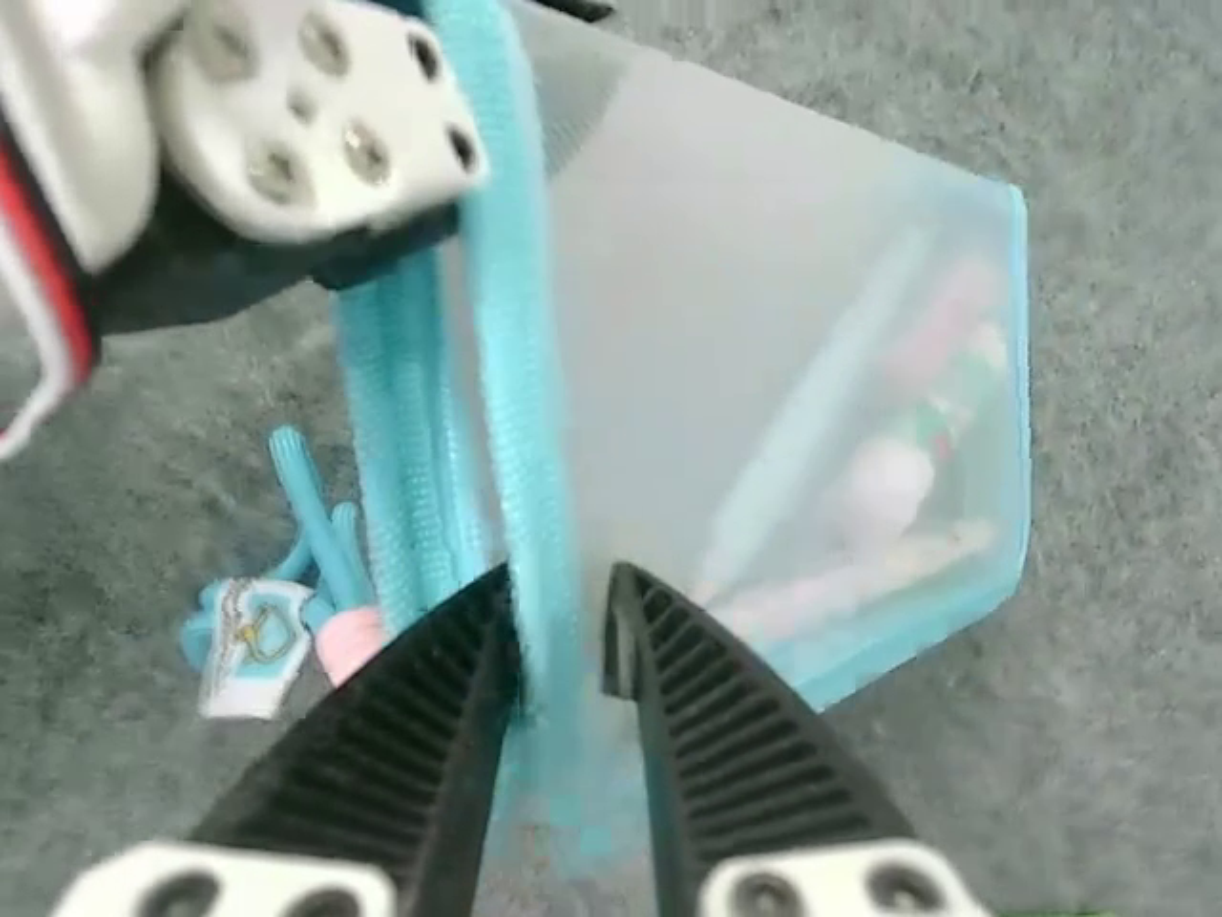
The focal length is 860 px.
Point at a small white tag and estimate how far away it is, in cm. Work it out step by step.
Pixel: (260, 639)
Edge pixels: (250, 718), (264, 581)
Size in pixels = sqrt((264 - 250)^2 + (718 - 581)^2) = 138 px
Physical size ≈ 3.5 cm
Depth = focal length * physical size / size in pixels = 860 * 3.5 / 138 = 21.8 cm
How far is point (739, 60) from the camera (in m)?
0.26
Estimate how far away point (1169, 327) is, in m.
0.29
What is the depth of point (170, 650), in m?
0.22
